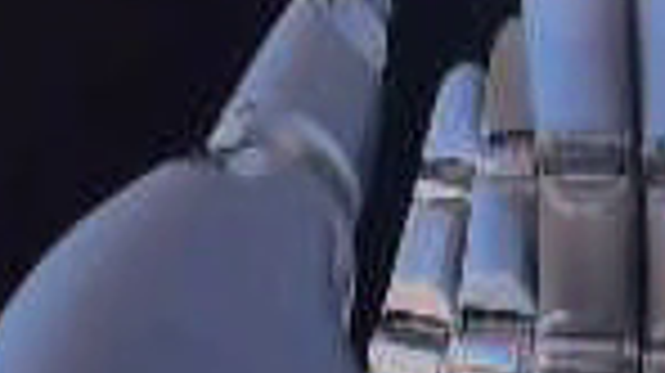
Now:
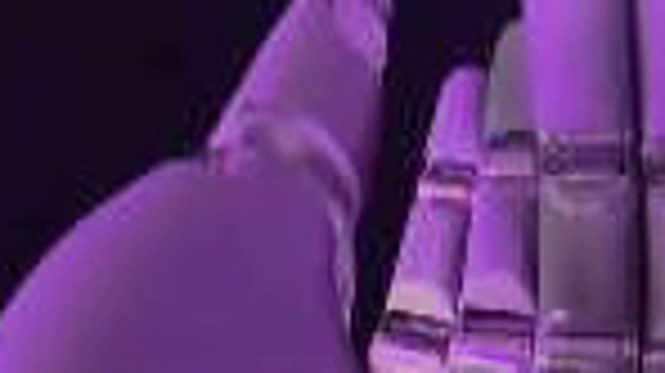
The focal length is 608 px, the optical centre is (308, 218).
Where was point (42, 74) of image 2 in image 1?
[62, 96]
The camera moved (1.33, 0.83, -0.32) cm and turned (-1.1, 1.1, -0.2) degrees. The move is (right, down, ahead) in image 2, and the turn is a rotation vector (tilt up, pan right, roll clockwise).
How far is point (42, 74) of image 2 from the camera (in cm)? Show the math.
In image 1: (62, 96)
Lens distortion: too large to triangulate
Estimated depth ≈ 73.3 cm
